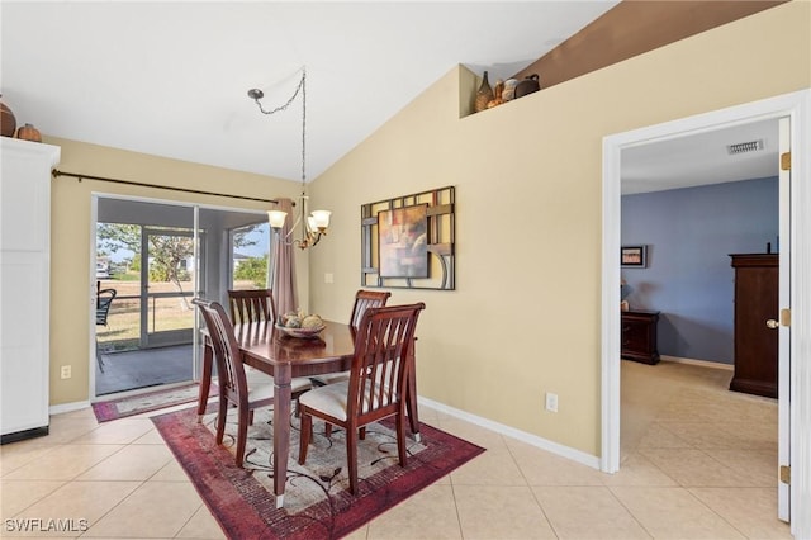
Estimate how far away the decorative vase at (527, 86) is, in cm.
287.9
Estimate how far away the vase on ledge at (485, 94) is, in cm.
312.6
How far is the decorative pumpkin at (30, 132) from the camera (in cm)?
274.8
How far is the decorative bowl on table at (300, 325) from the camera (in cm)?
263.1
